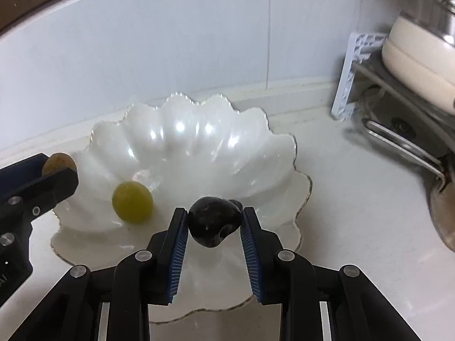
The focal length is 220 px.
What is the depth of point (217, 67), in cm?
31.5
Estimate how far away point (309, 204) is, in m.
0.258
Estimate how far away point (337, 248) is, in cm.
21.2
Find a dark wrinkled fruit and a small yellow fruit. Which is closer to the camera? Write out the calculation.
Dark wrinkled fruit: at (213, 217), depth ≈ 11.2 cm
Small yellow fruit: at (131, 198), depth ≈ 22.7 cm
Depths: 11.2 < 22.7
Closer to the camera: dark wrinkled fruit
